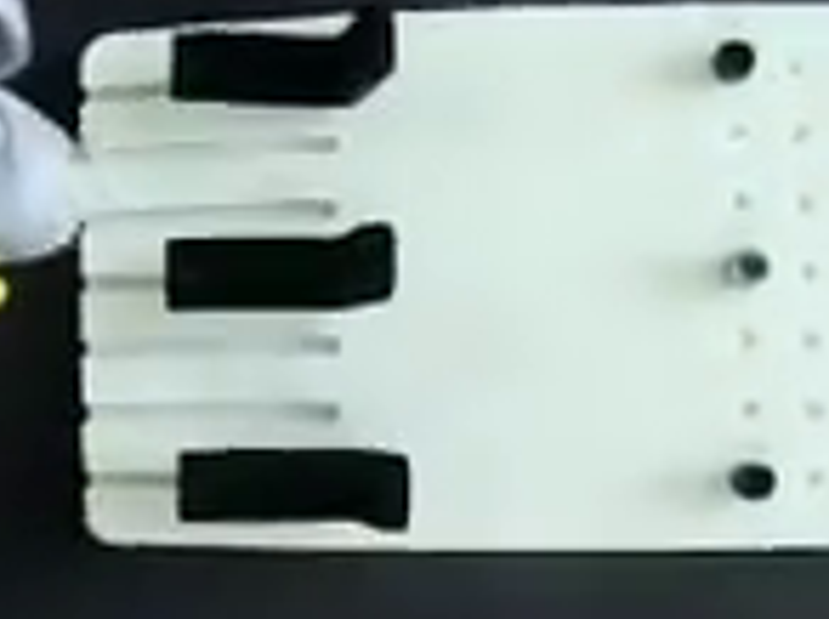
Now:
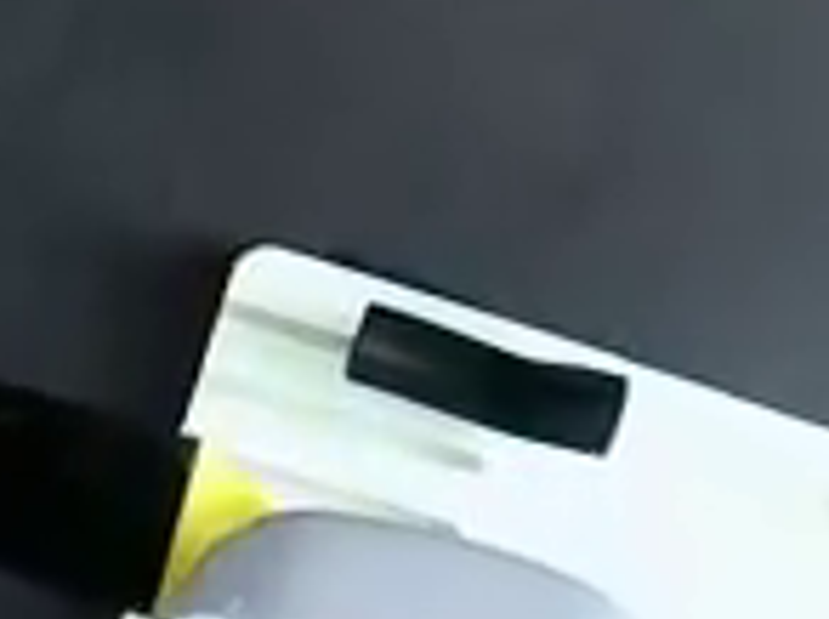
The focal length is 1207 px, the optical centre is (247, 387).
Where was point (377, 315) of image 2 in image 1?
[181, 48]
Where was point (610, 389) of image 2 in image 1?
[380, 32]
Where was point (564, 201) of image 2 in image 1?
out of view
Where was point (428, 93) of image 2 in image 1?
out of view
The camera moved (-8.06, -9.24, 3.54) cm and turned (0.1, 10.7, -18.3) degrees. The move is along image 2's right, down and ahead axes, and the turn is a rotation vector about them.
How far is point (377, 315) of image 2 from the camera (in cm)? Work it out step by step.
Same point in image 1: (181, 48)
Lens distortion: too large to triangulate
Estimated depth ≈ 29.6 cm
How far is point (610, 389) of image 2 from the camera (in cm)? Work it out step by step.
Same point in image 1: (380, 32)
Lens distortion: too large to triangulate
Estimated depth ≈ 28.3 cm
